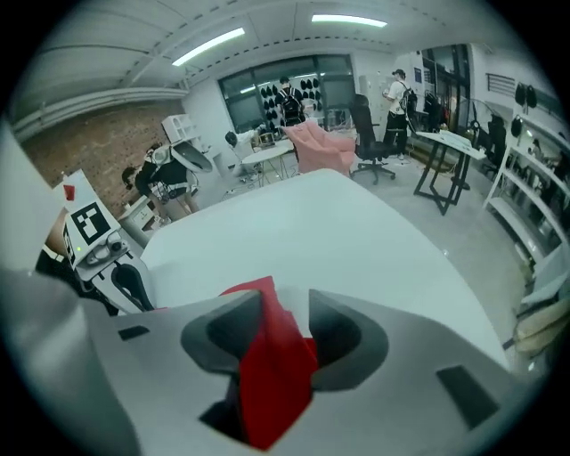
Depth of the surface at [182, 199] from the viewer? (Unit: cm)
about 148.5 cm
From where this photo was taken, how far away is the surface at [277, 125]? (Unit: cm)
about 331.7 cm
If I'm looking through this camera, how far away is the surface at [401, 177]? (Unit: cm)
about 160.1 cm
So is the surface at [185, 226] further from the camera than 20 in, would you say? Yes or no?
no
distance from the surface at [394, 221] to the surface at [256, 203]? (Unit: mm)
about 286 mm
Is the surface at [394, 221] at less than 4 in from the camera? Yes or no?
no
